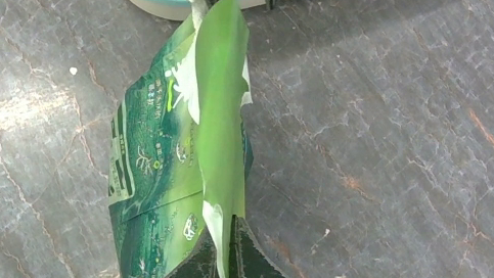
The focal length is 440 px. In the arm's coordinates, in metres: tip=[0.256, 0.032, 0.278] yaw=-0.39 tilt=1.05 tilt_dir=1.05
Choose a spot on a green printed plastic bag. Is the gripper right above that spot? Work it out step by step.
Green printed plastic bag: at (179, 167)
Where the gripper would land: (166, 238)
Offset right in the image ~ -0.005 m (as if seen from straight overhead; perspective puts the point's pixel right of the landing spot)
Offset up in the image ~ 0.041 m
Image right, in the arm's axes = (cos(yaw), sin(yaw)) = (cos(-0.39), sin(-0.39)) = (0.925, -0.380)
Image up, in the arm's axes = (-sin(yaw), cos(yaw)) = (0.380, 0.925)
Move = offset right * image right + offset up * image up = -0.005 * (0.925, -0.380) + 0.041 * (0.380, 0.925) = (0.011, 0.040) m
Target = tip + move = (0.256, 0.032) + (0.011, 0.040) = (0.267, 0.072) m
Length of the move = sqrt(0.011**2 + 0.040**2) = 0.041 m
Lined up (within 0.02 m)? 0.041 >= 0.02, so no
